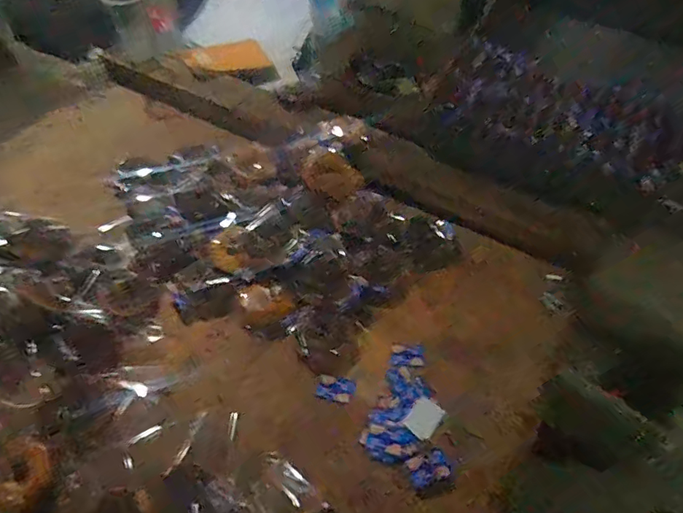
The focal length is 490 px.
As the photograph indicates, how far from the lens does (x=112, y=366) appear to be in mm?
730

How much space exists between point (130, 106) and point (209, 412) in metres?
0.76

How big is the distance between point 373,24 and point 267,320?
653 millimetres

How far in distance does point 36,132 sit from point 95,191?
0.17 m

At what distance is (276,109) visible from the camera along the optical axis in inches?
41.69

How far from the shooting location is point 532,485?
616 mm

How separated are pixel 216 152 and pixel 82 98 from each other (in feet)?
1.30

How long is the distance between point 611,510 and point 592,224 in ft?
1.27

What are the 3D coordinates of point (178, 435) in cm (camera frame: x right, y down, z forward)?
(-22.8, 24.9, 69.4)

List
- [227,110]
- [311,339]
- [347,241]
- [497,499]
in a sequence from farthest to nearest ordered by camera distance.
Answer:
[227,110] → [347,241] → [311,339] → [497,499]

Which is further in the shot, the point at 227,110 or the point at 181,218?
the point at 227,110

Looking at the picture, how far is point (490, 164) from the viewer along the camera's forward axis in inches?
34.48

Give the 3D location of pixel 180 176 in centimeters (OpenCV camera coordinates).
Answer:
(-31.9, -15.7, 97.4)

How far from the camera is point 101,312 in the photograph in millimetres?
774

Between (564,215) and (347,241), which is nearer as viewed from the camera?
(564,215)

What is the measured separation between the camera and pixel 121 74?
1144mm

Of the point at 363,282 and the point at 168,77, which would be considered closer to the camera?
the point at 363,282

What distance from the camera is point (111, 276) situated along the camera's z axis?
0.81 metres

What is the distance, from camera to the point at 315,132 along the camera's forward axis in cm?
98.7

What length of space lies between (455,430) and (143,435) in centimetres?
43.6

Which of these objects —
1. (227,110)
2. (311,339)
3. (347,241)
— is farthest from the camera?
(227,110)

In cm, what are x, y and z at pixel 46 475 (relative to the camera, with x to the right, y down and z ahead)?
(-37.6, 27.9, 63.5)

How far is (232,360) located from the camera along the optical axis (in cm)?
76.3
